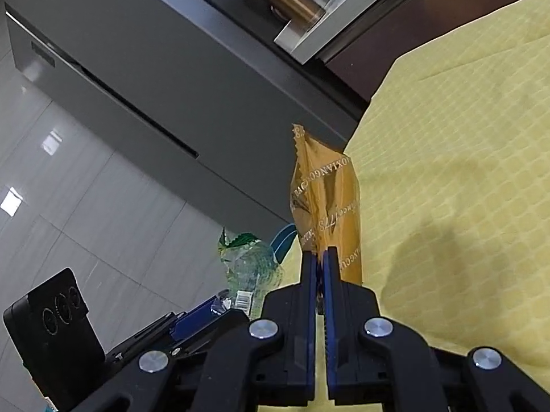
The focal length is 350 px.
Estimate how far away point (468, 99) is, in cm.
25.6
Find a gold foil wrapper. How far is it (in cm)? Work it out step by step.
Location: (327, 206)
Edges: (290, 206), (359, 203)
Size in pixels = √((359 - 290)² + (206 - 203)²) = 69 px
Actual size ≈ 2.8 cm
Distance from the camera = focal length · actual size / size in pixels = 350 · 2.8 / 69 = 14.2 cm
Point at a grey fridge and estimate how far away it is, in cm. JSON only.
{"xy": [131, 21], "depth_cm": 67.1}
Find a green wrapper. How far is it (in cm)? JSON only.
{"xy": [250, 259], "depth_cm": 21.8}
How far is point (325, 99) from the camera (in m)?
0.775
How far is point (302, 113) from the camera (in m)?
0.746
